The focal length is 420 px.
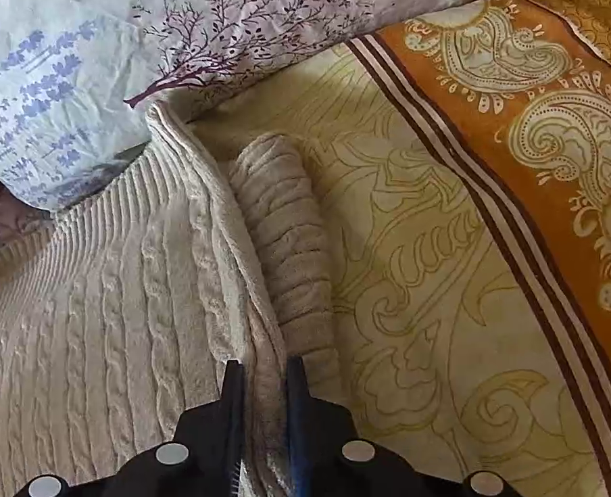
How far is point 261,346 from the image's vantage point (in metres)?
0.122

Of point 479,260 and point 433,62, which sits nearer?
point 479,260

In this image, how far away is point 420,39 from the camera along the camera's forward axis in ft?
0.596

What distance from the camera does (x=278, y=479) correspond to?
0.100 metres

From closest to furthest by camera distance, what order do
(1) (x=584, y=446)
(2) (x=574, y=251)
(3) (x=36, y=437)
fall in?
(1) (x=584, y=446), (2) (x=574, y=251), (3) (x=36, y=437)

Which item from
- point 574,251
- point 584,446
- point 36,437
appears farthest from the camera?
point 36,437

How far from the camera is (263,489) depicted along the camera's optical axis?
9.9 cm

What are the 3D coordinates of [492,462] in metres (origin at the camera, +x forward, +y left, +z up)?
(0.105, -0.058, -0.063)

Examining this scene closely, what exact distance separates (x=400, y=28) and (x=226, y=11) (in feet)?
0.283

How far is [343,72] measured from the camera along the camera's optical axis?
0.652 feet

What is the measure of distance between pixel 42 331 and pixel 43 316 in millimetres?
10

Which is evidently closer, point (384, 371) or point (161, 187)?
point (384, 371)

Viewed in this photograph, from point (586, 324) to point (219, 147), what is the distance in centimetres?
18.4

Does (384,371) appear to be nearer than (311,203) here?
Yes

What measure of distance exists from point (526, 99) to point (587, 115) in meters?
0.029

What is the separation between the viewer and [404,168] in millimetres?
161

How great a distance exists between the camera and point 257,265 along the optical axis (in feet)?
0.471

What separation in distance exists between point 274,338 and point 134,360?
0.065 meters

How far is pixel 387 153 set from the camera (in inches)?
6.58

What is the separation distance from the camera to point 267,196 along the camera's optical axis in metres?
0.163

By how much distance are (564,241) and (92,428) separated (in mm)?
193

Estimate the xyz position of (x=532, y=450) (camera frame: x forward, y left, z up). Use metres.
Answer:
(0.101, -0.070, -0.059)

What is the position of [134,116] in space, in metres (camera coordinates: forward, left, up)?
(0.208, 0.093, 0.074)
